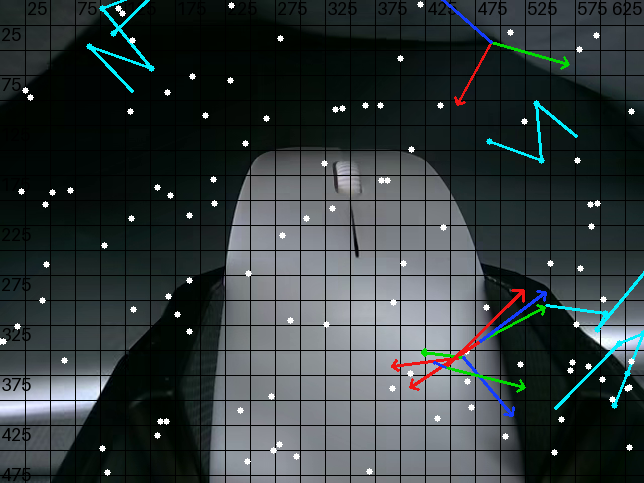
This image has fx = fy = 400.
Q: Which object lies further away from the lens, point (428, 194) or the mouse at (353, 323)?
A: point (428, 194)
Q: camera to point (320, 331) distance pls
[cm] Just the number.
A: 7.6
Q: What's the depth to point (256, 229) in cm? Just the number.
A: 8.7
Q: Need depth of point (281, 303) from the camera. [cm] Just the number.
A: 7.9
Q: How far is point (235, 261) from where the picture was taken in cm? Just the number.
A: 8.3
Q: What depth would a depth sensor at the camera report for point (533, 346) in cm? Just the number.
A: 6.8
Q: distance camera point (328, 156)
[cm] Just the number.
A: 10.2
